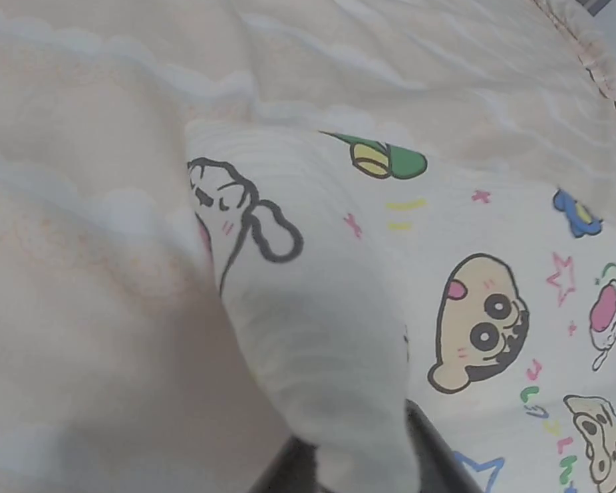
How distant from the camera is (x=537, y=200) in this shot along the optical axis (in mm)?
117

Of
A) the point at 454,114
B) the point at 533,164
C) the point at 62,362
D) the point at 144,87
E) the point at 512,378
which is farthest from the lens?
the point at 533,164

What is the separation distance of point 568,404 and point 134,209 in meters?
0.176

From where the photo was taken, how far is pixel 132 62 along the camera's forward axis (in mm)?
132

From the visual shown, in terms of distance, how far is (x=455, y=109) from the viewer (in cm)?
20.3

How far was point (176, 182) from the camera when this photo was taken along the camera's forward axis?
0.115 m

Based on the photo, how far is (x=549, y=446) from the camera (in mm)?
92

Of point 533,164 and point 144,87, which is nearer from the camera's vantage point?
point 144,87

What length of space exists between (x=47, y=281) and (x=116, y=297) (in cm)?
2.1

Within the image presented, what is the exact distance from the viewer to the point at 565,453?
3.63 inches

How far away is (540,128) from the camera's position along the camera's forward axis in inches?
10.66

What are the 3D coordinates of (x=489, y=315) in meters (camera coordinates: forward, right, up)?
(0.102, 0.058, -0.023)

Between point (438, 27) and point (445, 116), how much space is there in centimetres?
15.9

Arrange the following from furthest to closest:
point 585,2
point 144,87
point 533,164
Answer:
point 585,2, point 533,164, point 144,87

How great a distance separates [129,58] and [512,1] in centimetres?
87.9

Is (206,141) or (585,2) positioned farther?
(585,2)

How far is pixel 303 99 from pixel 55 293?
12.7 cm

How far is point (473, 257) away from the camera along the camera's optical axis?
4.10 inches

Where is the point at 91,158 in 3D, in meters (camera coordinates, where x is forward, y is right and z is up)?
(0.108, -0.075, 0.029)

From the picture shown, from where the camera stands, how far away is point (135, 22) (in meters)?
0.142

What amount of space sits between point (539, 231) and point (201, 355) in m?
0.126

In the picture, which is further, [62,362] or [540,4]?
[540,4]

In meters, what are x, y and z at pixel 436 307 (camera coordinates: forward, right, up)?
(0.098, 0.038, -0.019)
